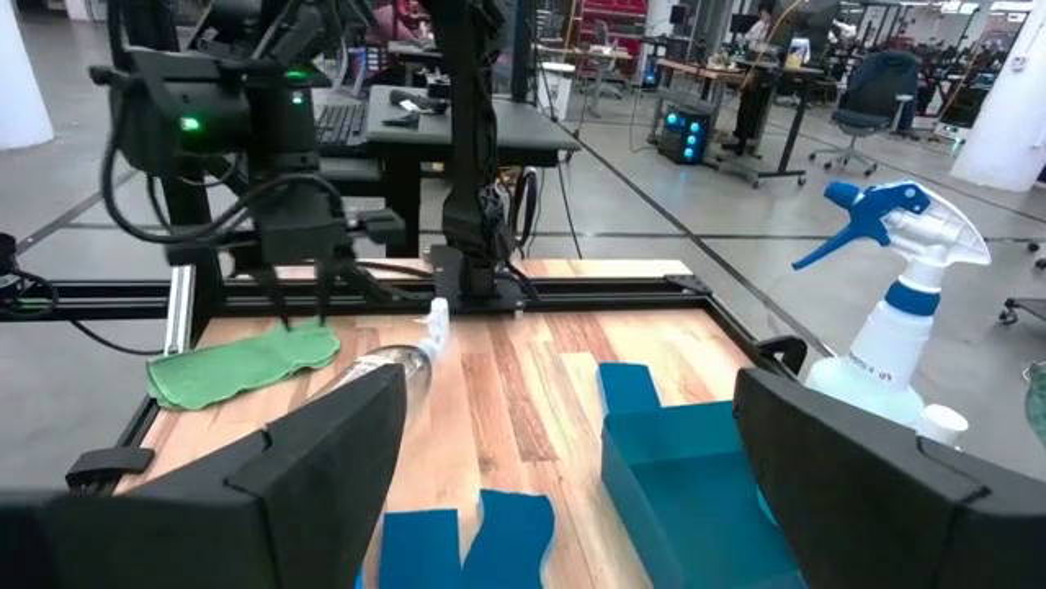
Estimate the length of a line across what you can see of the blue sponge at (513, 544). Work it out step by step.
Physical span ≈ 6.0 cm
Opposite edges: (476, 535), (546, 552)
Span in pixels = √((546 - 476)² + (552 - 535)²) = 72 px
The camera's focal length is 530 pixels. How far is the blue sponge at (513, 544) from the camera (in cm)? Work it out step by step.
Distance from the camera = focal length × physical span / span in pixels = 530 × 6.0 / 72 = 44.2 cm
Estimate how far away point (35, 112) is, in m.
3.717
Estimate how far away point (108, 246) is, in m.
2.703
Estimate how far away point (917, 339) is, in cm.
39.8
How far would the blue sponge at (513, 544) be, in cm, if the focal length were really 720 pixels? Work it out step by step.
Distance from the camera = focal length × physical span / span in pixels = 720 × 6.0 / 72 = 60.0 cm
